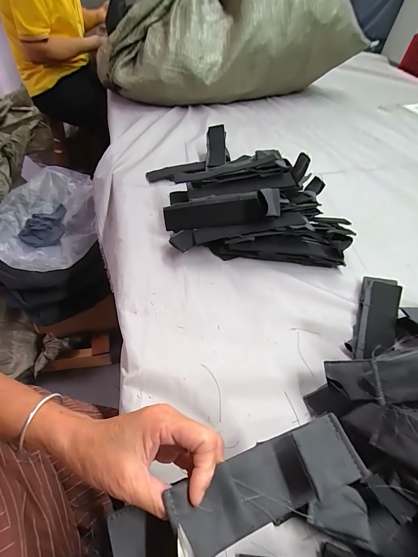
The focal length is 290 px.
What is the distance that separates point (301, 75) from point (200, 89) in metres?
0.33

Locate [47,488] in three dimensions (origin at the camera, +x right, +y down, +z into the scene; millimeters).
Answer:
(-174, 228, 266)

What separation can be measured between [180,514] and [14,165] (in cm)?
117.4

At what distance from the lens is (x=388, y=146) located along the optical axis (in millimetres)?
873

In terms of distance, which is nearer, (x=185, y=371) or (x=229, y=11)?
(x=185, y=371)

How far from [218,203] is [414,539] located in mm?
466

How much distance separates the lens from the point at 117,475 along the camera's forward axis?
0.18 metres

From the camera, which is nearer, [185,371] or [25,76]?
[185,371]

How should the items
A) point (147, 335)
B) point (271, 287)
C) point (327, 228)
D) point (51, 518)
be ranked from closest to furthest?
point (51, 518) → point (147, 335) → point (271, 287) → point (327, 228)

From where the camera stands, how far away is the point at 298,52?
37.85 inches

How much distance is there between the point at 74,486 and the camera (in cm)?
28.9

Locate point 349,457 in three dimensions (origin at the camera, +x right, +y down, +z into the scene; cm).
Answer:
(10.5, 13.9, 22.3)

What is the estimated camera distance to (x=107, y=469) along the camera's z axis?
0.18 metres

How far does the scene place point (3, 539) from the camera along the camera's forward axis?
0.17 meters

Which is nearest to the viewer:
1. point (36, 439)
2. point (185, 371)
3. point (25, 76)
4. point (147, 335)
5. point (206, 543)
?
point (206, 543)

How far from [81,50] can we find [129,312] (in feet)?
4.02

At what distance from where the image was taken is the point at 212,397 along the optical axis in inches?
13.77

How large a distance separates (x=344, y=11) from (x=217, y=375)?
43.15 inches

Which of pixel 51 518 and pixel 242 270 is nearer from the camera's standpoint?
pixel 51 518

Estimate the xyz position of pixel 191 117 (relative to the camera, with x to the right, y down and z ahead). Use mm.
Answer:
(-64, -480, 924)

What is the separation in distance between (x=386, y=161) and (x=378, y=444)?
0.73 m

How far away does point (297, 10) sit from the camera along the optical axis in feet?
2.92

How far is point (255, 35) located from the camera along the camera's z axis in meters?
0.92
